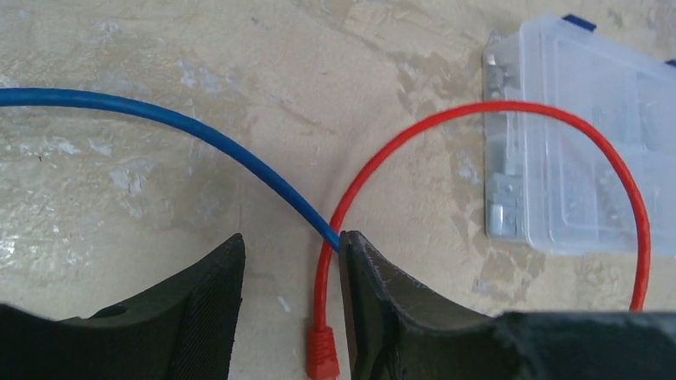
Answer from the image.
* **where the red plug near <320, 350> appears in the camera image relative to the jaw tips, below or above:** below
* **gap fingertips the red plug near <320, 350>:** 0.059m
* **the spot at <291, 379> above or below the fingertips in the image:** below
